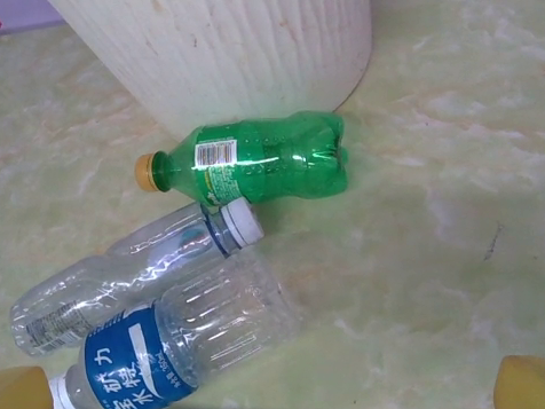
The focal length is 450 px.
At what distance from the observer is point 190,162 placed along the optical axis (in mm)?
313

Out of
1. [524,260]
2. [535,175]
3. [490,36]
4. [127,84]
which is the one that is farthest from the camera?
[490,36]

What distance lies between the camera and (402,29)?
1.308 ft

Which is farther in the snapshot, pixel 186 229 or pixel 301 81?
pixel 301 81

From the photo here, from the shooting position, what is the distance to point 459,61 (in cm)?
36.1

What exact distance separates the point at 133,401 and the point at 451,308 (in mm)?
192

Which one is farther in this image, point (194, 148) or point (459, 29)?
point (459, 29)

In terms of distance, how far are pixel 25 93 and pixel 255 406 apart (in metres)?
0.470

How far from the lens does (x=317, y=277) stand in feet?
0.990

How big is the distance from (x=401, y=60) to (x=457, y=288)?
0.205m

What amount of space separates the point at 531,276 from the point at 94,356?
10.13 inches

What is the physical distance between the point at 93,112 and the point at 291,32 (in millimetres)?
276

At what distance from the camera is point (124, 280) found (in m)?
0.285

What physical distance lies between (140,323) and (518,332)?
21.3 cm

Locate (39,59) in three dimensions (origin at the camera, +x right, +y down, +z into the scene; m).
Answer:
(-0.301, -0.188, 0.567)

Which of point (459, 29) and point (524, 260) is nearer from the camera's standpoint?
point (524, 260)

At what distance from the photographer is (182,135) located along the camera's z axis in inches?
14.84

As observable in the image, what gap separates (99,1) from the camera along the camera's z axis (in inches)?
9.89

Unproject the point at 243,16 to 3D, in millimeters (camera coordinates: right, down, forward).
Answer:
(-17, -111, 264)

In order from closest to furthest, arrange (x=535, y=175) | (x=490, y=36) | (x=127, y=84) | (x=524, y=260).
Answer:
(x=524, y=260), (x=535, y=175), (x=127, y=84), (x=490, y=36)

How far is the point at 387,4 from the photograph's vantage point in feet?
1.385

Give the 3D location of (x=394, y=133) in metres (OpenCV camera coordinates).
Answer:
(0.093, -0.054, 0.344)

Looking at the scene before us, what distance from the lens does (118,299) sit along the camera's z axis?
0.284 metres
